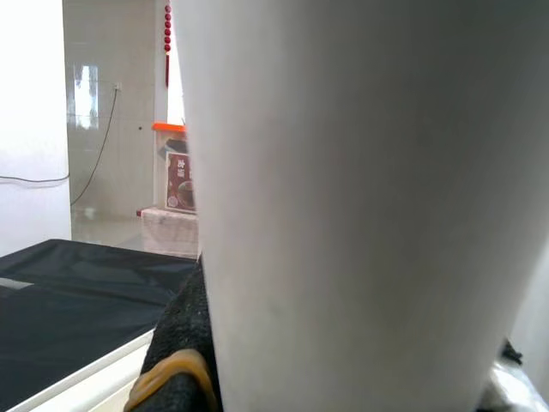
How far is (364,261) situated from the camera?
0.165ft

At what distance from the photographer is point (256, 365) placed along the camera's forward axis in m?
0.061

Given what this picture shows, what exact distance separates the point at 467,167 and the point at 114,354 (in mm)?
392

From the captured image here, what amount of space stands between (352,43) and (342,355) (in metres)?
0.046

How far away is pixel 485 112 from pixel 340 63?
20 mm

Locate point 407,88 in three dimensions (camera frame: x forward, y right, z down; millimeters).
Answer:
(43, 16, -14)

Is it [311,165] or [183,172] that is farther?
[183,172]

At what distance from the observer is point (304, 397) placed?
0.060 m

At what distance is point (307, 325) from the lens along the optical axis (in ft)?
0.180

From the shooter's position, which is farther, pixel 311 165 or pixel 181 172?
pixel 181 172

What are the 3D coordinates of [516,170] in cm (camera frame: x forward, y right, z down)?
(4.8, 3.4, -0.4)

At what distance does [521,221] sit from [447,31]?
31 millimetres

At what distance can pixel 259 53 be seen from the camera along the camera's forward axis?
4.6 centimetres

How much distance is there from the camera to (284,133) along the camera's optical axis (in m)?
0.047

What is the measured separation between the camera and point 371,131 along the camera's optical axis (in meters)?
0.045

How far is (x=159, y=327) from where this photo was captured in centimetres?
7.0

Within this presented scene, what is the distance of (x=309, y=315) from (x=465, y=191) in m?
0.029

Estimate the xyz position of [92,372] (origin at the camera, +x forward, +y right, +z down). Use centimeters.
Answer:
(32.9, -17.5, 16.2)

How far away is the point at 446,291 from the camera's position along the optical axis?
0.052 metres
